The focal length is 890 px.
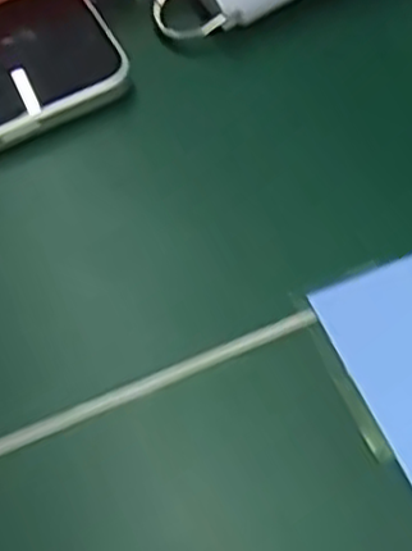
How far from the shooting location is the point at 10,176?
0.37m

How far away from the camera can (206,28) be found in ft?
1.24

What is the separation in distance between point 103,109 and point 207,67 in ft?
0.17

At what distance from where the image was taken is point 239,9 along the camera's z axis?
0.38 metres

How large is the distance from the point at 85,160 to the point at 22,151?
0.093 feet

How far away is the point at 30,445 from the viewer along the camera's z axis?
29.9 cm

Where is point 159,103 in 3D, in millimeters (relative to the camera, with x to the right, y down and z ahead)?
(-20, -75, 380)

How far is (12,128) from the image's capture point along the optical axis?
35.2 cm

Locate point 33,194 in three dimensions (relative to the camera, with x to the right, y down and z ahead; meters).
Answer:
(-0.074, -0.035, 0.377)

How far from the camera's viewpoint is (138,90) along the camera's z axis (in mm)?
374

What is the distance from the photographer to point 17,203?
0.38m

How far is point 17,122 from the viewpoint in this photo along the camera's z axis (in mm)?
350

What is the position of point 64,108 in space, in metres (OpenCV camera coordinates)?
(-0.057, -0.068, 0.356)

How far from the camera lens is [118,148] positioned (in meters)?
0.38
